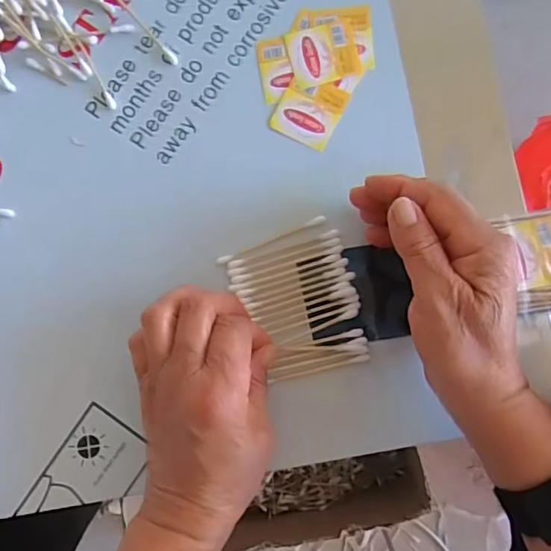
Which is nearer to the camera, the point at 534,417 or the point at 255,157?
the point at 534,417

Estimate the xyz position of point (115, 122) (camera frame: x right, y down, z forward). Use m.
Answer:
(-0.105, -0.100, 0.349)

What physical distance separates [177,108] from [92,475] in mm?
238

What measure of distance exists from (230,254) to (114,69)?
0.479ft

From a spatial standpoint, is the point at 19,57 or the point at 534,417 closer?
the point at 534,417

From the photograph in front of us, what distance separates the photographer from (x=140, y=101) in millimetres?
350

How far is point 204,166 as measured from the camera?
13.59 inches

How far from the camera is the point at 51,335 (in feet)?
1.114

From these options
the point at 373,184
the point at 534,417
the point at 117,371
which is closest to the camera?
the point at 534,417

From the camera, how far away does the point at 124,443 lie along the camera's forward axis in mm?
328

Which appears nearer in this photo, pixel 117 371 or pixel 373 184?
pixel 373 184

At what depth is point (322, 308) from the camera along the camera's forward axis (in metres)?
0.331

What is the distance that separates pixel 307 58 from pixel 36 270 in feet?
0.731

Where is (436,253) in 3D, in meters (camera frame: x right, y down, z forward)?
(0.080, -0.011, 0.264)

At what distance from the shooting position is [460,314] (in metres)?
0.251

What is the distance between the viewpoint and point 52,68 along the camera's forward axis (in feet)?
1.139

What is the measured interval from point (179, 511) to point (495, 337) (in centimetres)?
17.7

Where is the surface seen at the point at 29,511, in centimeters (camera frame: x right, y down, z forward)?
(-15.1, 14.4, 32.6)

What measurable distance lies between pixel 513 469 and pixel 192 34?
31.8 cm

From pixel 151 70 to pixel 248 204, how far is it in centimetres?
11.1

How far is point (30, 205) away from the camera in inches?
13.65

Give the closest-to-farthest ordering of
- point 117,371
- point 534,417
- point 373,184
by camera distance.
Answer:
point 534,417, point 373,184, point 117,371

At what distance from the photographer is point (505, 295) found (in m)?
0.252
